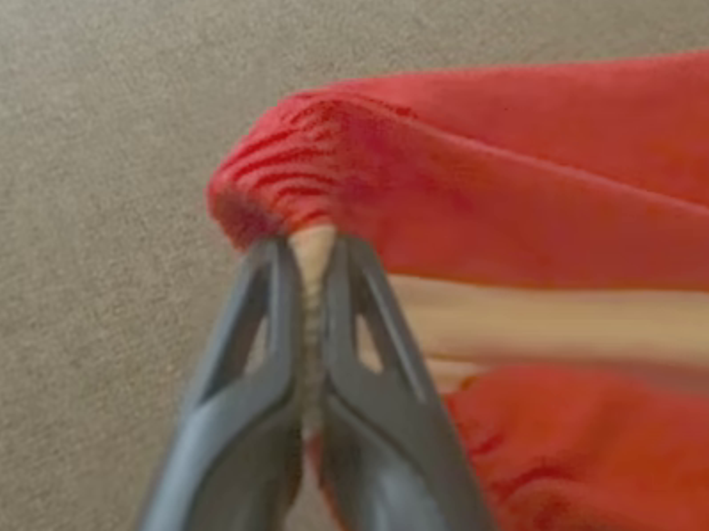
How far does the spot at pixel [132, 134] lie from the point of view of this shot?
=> Its depth is about 23.7 centimeters.
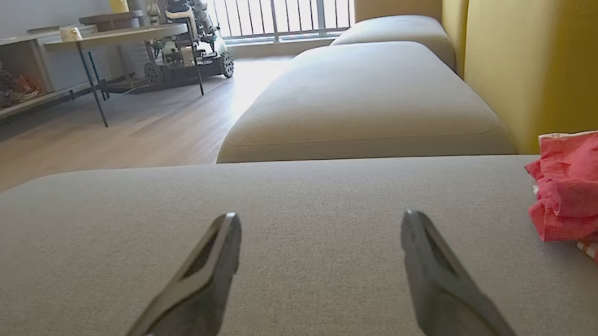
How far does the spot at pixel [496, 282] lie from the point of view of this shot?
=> Its depth is about 28.6 centimeters.
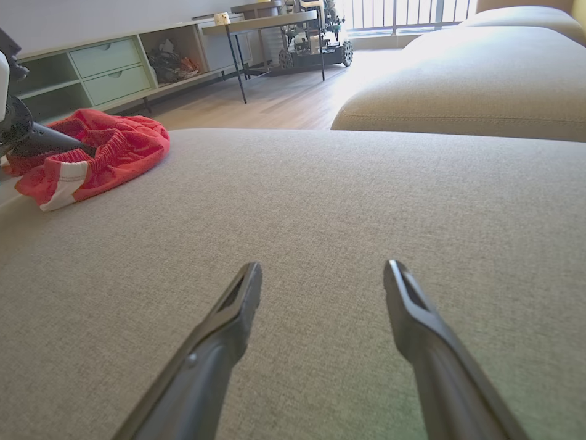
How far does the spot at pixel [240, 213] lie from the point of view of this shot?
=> Its depth is about 23.8 centimeters.
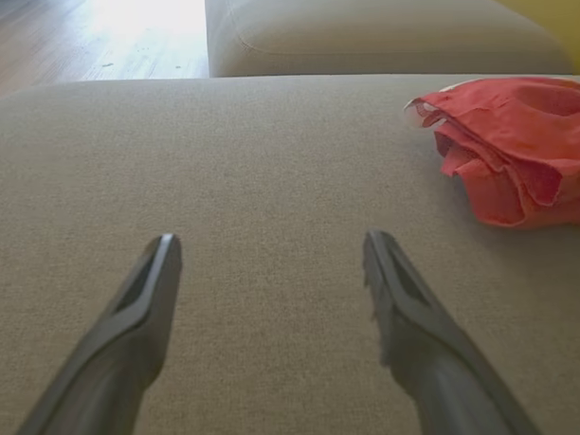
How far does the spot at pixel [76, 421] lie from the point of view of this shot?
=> Its depth is about 6.1 centimeters.
